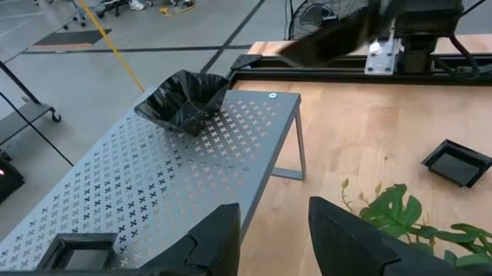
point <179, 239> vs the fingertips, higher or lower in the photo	lower
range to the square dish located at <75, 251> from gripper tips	20.3 cm
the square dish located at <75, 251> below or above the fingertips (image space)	below
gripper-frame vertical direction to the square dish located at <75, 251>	down
